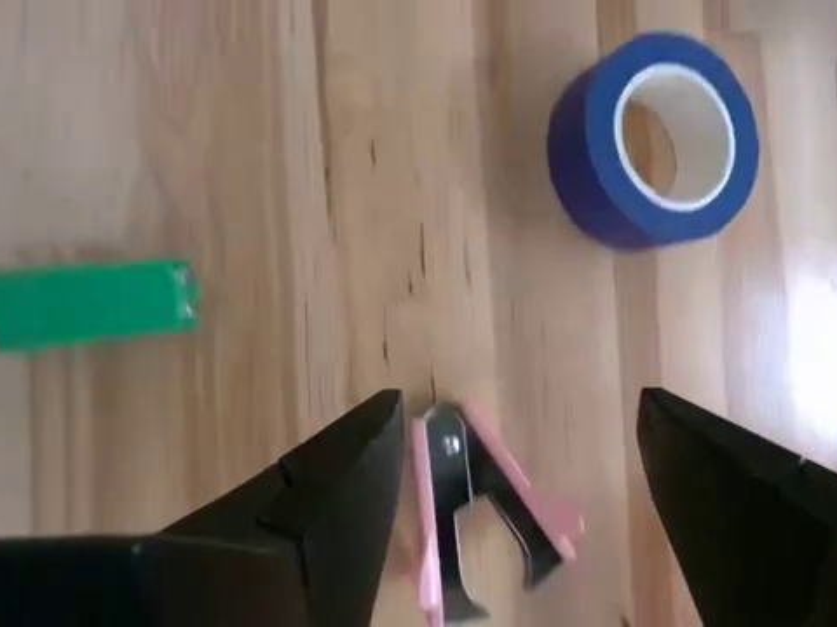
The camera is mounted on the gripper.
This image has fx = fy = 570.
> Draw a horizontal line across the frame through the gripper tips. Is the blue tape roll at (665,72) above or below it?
The blue tape roll at (665,72) appears above the gripper tips in the frame.
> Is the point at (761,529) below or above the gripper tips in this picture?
In the picture, the point at (761,529) is below the gripper tips.
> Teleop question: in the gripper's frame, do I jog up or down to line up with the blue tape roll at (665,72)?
In the gripper's own frame, pointing straight at the blue tape roll at (665,72) requires the gripper to move up.
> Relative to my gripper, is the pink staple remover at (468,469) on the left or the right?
To reach the pink staple remover at (468,469), the hand has to go left.
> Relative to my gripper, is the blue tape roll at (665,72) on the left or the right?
To reach the blue tape roll at (665,72), the hand has to go right.
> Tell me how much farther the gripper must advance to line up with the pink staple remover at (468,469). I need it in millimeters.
Along the tool axis, the pink staple remover at (468,469) sits beyond the tool tip by 35 mm.
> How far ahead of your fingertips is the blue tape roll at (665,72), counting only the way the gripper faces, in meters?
Depth-wise, along the approach, the blue tape roll at (665,72) lies in front of the fingers by 0.082 m.
